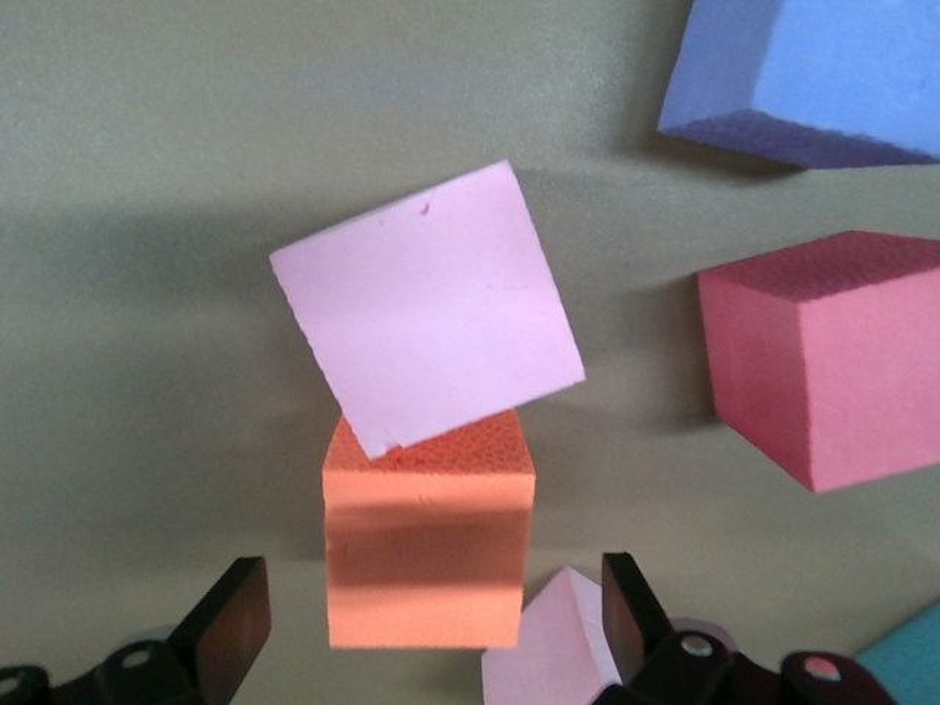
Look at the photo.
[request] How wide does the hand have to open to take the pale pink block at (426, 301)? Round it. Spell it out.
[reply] Six centimetres
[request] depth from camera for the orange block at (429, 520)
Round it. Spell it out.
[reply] Sixteen centimetres
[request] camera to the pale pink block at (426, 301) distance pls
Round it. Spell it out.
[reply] Fourteen centimetres
